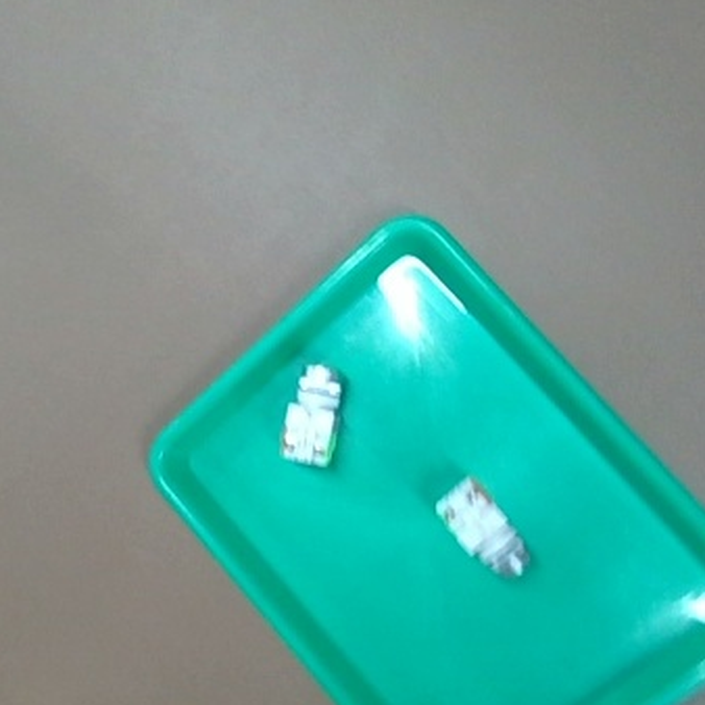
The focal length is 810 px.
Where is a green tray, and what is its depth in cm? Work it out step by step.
Position in the image: (639, 601)
Edges: (315, 672), (605, 405)
Size in pixels = √((605 - 315)² + (672 - 405)²) = 394 px
True size ≈ 24.9 cm
Depth = focal length × true size / size in pixels = 810 × 24.9 / 394 = 51.2 cm
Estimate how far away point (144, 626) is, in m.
0.596
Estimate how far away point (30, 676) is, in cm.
62.3
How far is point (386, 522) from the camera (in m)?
0.545
